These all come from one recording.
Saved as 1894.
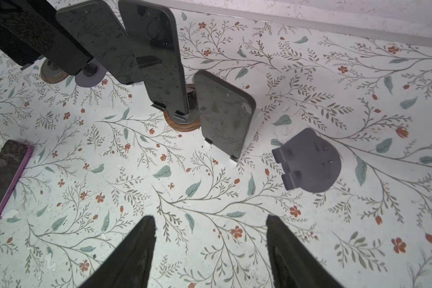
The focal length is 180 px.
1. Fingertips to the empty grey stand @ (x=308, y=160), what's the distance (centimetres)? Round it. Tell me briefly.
Around 17cm to the empty grey stand @ (x=308, y=160).
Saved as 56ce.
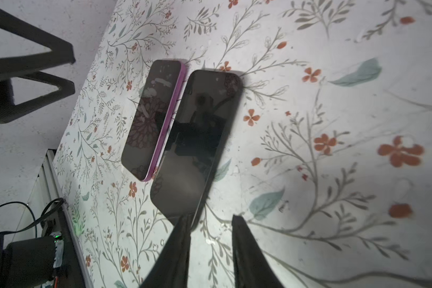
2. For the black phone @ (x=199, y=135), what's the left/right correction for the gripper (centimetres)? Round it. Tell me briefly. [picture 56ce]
Approximately 1cm to the left.
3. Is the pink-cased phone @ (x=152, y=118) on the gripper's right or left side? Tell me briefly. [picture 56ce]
Left, I think.
